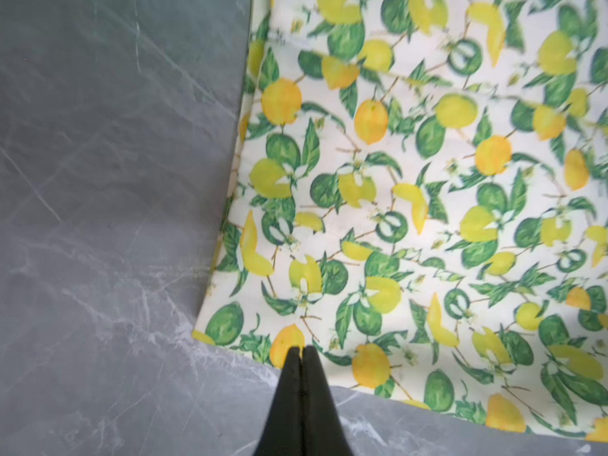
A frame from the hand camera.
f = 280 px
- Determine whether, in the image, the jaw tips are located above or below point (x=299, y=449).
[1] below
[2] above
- [2]
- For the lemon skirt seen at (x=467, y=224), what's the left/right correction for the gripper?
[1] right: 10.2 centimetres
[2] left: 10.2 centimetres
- [1]
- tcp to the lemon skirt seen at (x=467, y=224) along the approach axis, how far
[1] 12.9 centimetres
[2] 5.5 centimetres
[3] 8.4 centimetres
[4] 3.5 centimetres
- [3]
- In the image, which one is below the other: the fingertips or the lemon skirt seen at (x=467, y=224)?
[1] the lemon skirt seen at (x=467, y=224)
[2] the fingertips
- [2]
